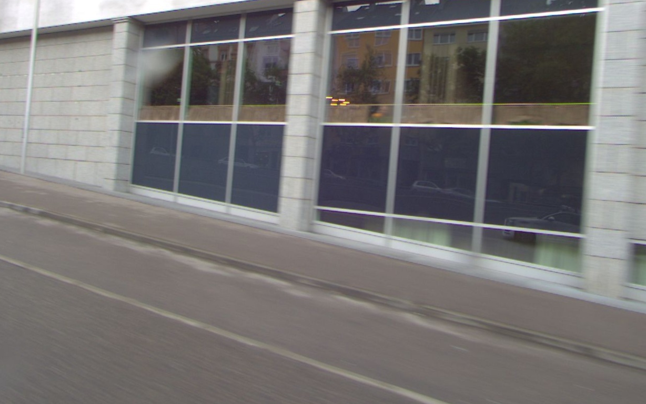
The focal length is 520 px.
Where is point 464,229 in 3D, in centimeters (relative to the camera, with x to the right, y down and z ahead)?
(300, 55, 1121)

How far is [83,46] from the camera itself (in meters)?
16.5

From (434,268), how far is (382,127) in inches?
141

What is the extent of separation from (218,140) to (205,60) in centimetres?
505

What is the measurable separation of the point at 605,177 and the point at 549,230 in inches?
55.0

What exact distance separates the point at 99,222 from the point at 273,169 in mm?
4511

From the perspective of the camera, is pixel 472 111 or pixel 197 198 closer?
pixel 472 111

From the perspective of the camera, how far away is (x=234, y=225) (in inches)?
442

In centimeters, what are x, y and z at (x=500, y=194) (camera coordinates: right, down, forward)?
(350, -15, 1042)

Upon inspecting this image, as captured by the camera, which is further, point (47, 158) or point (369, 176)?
point (47, 158)

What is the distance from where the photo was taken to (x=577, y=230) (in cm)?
975

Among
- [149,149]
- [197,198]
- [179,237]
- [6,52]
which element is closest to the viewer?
[179,237]

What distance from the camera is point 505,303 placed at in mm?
7417

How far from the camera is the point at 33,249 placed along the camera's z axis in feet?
24.9

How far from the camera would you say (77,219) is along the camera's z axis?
1005 centimetres

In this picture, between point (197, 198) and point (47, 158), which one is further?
point (47, 158)

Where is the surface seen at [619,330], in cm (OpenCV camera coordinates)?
(368, 153, 663)

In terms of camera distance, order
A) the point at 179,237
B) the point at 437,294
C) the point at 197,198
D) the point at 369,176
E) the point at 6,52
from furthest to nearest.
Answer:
1. the point at 6,52
2. the point at 197,198
3. the point at 369,176
4. the point at 179,237
5. the point at 437,294

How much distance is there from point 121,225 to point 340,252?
420cm

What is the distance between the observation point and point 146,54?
15.5 metres

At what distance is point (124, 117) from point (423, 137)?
896cm

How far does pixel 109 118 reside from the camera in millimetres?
15149

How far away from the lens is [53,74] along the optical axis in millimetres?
17253
